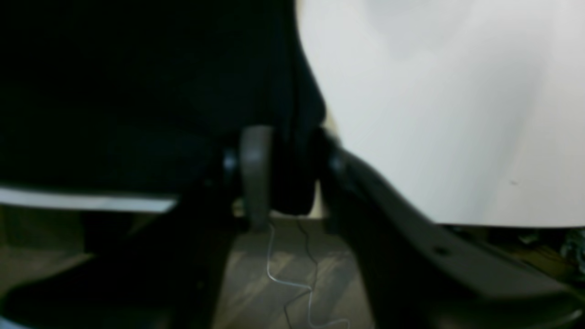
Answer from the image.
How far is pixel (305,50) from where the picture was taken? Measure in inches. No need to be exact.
4

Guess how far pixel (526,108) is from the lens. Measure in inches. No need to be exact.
6

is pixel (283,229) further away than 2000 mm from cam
No.

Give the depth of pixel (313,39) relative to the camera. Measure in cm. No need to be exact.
11

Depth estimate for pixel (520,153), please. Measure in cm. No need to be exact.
17

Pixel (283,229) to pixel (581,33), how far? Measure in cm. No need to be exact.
91

